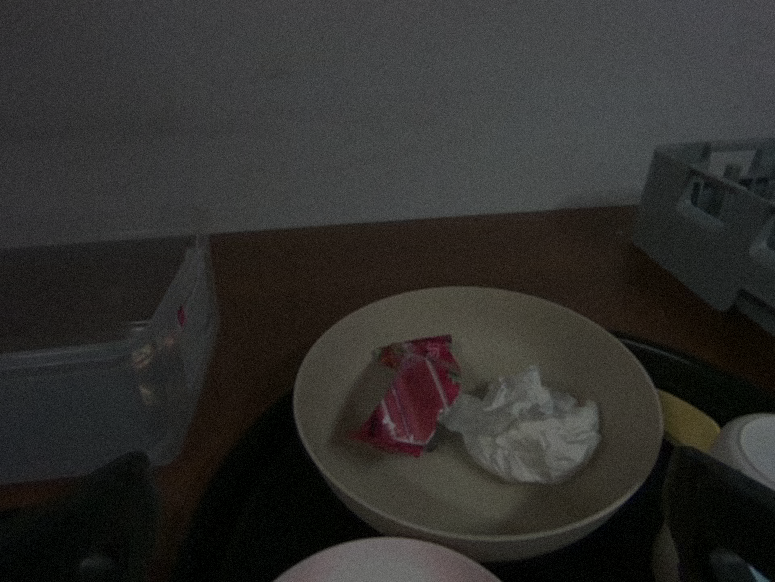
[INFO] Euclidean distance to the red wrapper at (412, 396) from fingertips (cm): 20.0
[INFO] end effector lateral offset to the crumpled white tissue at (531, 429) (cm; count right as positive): +6.5
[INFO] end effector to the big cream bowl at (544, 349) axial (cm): 24.0
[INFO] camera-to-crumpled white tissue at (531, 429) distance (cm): 29.1
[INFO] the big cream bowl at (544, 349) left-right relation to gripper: right
